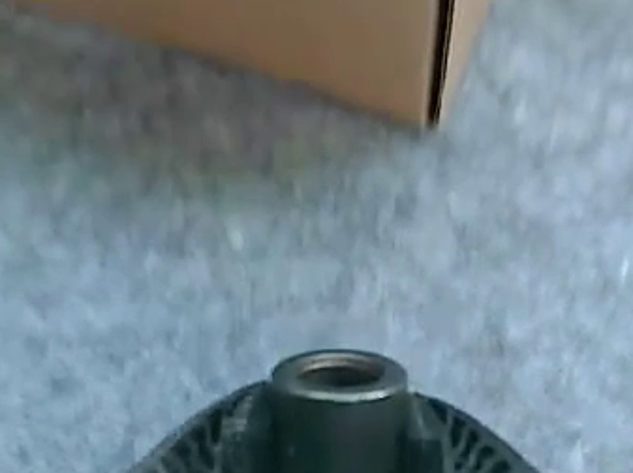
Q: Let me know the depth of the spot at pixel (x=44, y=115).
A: About 22.7 cm.
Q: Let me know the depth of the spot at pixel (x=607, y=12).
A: About 22.1 cm.
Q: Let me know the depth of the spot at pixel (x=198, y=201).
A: About 21.2 cm.
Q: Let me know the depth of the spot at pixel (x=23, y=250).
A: About 21.1 cm.
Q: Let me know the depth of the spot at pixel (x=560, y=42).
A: About 21.9 cm.
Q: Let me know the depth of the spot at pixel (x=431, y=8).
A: About 17.2 cm.
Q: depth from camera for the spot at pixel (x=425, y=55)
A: 18.6 cm.
